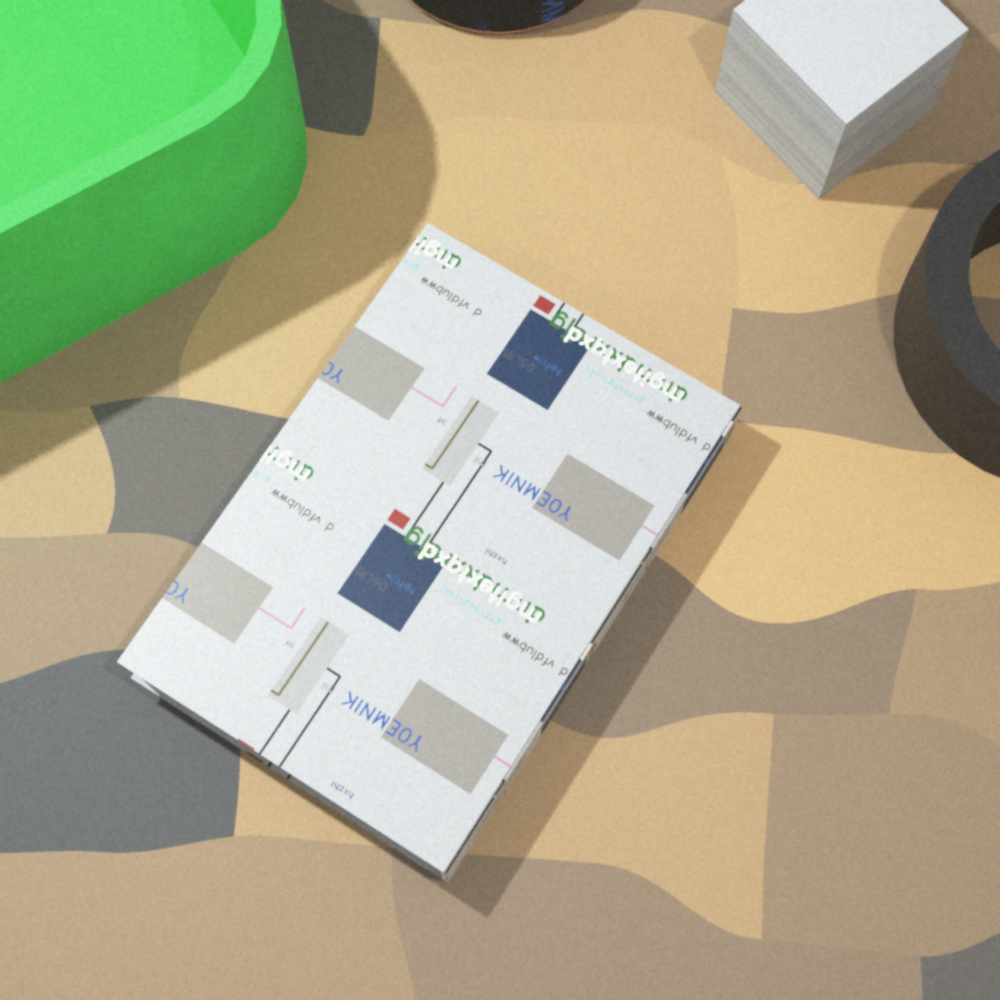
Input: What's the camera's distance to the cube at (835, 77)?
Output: 60.1 cm or so.
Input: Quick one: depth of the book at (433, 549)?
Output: Somewhere near 58.4 cm.
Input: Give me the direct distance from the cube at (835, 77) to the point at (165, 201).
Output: Close to 21.2 cm.
